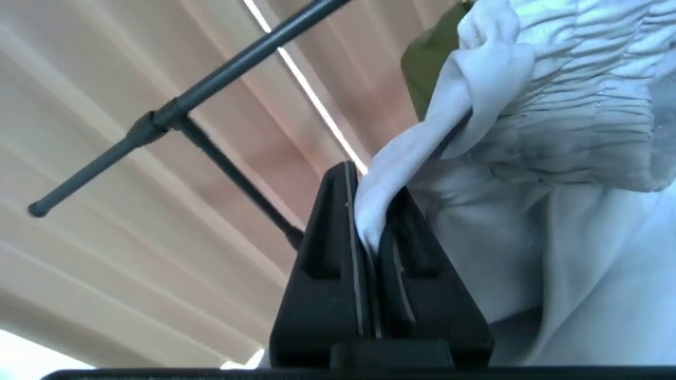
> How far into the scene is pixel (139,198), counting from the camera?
88.4 centimetres
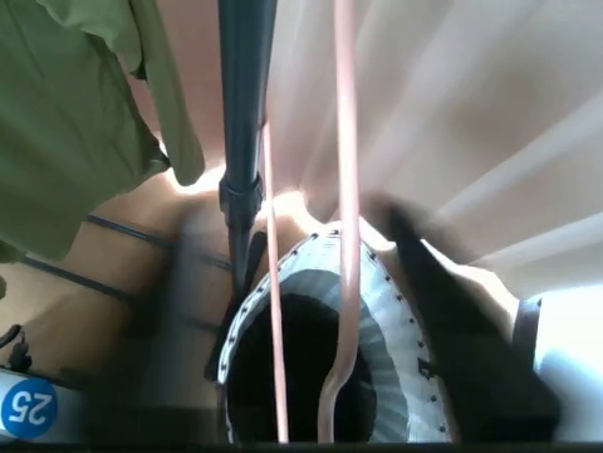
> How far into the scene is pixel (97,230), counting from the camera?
98.4 centimetres
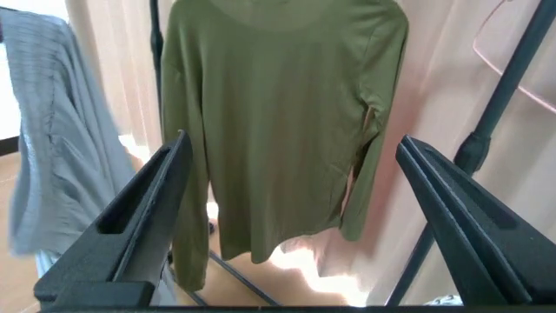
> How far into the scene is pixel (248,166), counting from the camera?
63.3 centimetres
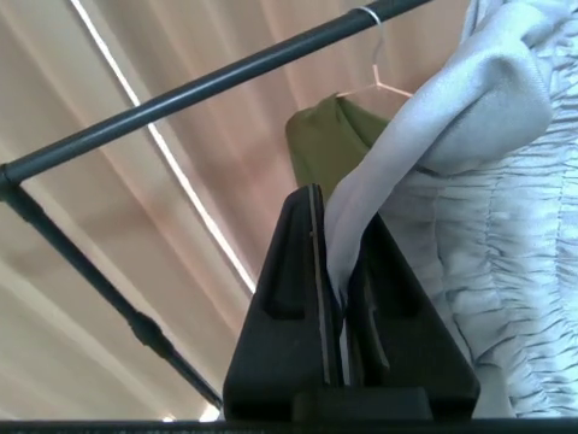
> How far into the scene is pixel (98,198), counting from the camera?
77.6 centimetres
